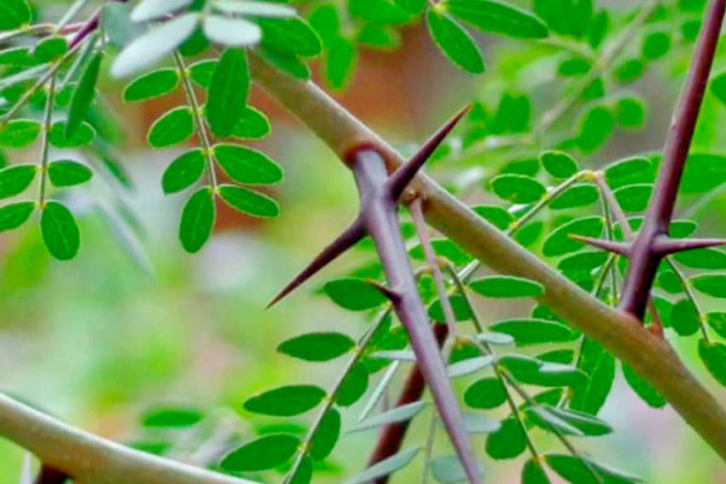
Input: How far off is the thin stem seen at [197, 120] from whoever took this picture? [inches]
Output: 17.7 in
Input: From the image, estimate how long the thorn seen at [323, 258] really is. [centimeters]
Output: 2.4 cm
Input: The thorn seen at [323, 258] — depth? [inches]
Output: 16.0 in
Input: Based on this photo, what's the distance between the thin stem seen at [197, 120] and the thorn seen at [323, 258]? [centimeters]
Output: 5.9 cm
